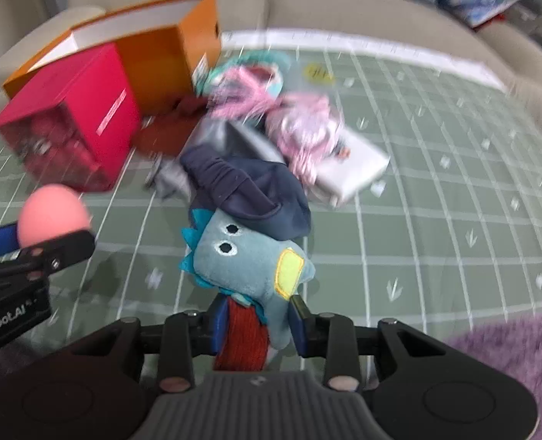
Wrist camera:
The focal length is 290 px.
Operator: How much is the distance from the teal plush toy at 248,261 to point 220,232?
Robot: 27mm
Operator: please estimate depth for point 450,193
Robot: 259mm
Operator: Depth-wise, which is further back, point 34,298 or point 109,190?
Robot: Point 109,190
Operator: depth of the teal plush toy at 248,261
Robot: 133mm
